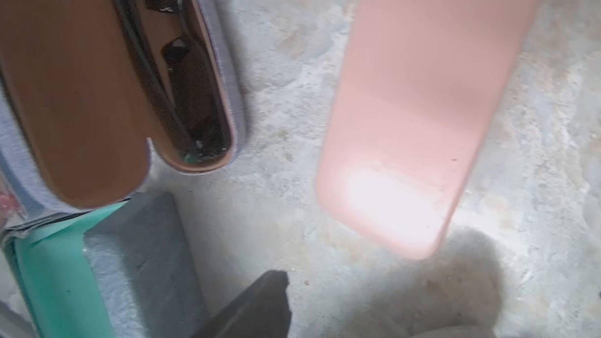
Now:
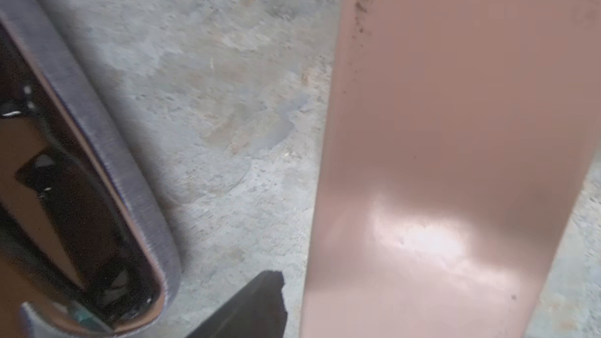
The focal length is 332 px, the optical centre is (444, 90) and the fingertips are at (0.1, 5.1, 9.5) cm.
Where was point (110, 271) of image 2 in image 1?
[203, 127]
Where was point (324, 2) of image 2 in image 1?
out of view
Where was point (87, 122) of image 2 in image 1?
[209, 20]
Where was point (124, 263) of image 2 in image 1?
[213, 121]
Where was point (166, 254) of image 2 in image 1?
[239, 121]
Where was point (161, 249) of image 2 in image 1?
[236, 116]
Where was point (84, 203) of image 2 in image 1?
[196, 76]
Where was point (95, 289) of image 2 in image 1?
[192, 138]
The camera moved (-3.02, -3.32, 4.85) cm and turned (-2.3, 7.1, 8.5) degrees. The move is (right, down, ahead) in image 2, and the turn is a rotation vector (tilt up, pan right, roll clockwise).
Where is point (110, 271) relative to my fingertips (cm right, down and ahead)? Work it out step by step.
Match in image 1: (203, 127)
Lens distortion: small
Corrected for the turn = (203, 127) rotated by (2.3, -7.1, -8.5) degrees = (144, 159)
Disparity in y = 159 - 271 = -112 px
Pixels from centre = 159 - 90 = 69 px
Depth = (focal length × move down - pixels from centre × move ahead) / disparity = (332 × (-3.32) - 69 × 4.85) / (-112) = (-1102.24 - 334.65) / (-112) = -1436.89 / (-112) = 12.8 cm
Right of the camera ≈ -12.9 cm
Down from the camera ≈ 6.4 cm
From the fingertips = (right, down, depth) - fingertips = (-12.9, 6.4, 12.8) - (0.1, 5.1, 9.5) = (-13.0, 1.3, 3.3) cm
Is that point where the fingertips would close? no
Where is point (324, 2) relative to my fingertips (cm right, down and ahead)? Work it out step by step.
Match in image 1: out of view, so can't triangulate
Depth by eye ≈ 11.4 cm
Right of the camera ≈ -4.1 cm
Down from the camera ≈ -2.8 cm
From the fingertips = (right, down, depth) - fingertips = (-4.1, -2.8, 11.4) - (0.1, 5.1, 9.5) = (-4.2, -7.9, 1.9) cm
Is that point where the fingertips would close? no
